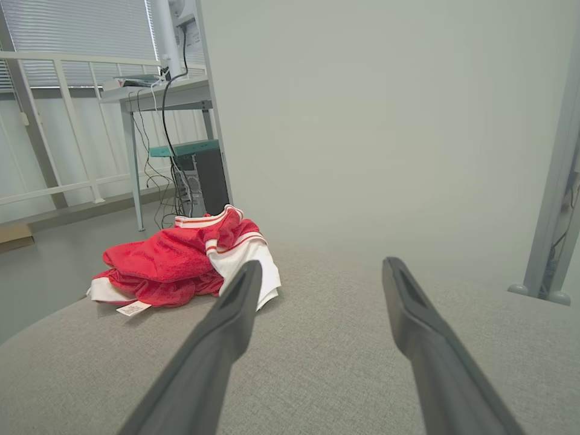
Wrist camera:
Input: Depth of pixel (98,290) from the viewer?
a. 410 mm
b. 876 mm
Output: a
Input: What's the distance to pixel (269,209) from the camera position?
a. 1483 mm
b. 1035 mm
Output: b
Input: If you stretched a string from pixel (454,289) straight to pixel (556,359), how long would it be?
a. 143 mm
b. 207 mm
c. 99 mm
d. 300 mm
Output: a
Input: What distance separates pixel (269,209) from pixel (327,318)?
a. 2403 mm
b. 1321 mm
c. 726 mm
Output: c
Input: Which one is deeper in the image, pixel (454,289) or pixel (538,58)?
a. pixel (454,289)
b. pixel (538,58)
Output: b
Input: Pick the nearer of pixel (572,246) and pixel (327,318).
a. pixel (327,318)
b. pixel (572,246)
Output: a
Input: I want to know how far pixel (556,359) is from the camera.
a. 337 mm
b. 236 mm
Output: b
